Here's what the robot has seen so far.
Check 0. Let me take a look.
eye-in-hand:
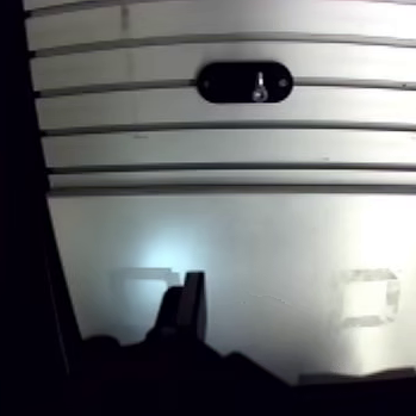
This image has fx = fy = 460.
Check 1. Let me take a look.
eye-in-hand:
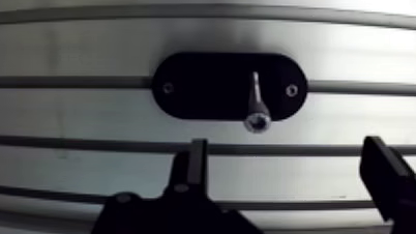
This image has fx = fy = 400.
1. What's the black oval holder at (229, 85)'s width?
About 4.5 cm, judging by the image.
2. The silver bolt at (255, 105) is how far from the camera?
I'd estimate 22.7 cm.
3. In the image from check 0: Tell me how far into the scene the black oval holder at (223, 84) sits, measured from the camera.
Approximately 47.5 cm.
